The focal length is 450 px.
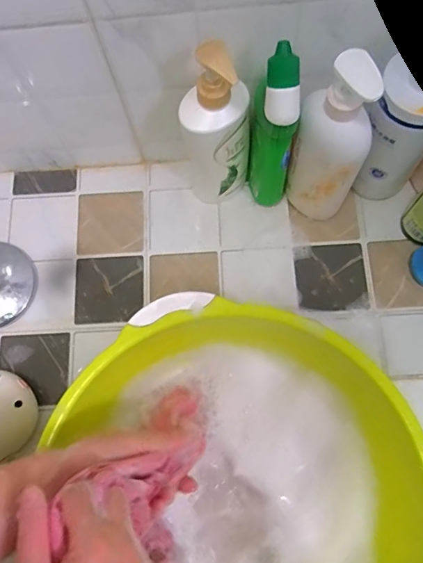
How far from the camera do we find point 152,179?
2.169ft

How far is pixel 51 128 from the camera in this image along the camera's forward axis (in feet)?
1.95

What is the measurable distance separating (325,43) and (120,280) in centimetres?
37.9

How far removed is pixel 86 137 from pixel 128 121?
67 millimetres

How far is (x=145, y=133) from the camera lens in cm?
60.4

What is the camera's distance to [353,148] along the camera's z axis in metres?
0.47

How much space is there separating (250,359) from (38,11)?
1.400ft

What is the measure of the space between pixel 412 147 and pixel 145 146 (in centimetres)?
34.3

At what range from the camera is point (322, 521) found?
49.0cm

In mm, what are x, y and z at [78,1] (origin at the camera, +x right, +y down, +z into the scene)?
(-122, -257, 416)

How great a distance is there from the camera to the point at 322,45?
18.48 inches

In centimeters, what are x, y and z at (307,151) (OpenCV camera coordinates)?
(10.8, -14.7, 50.9)

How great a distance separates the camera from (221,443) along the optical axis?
1.702ft

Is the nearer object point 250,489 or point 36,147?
point 250,489

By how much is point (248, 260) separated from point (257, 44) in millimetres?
263

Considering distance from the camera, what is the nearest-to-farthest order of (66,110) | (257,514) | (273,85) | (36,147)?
1. (273,85)
2. (257,514)
3. (66,110)
4. (36,147)

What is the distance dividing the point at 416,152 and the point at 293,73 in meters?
0.20

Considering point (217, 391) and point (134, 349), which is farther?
point (217, 391)

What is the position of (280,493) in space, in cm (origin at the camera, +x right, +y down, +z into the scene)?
(7.7, 23.5, 50.1)

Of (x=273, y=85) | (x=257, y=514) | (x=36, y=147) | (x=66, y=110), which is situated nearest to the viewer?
(x=273, y=85)

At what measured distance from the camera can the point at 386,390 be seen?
42.3 cm

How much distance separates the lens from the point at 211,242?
0.63 m

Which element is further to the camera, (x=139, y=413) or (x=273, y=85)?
(x=139, y=413)
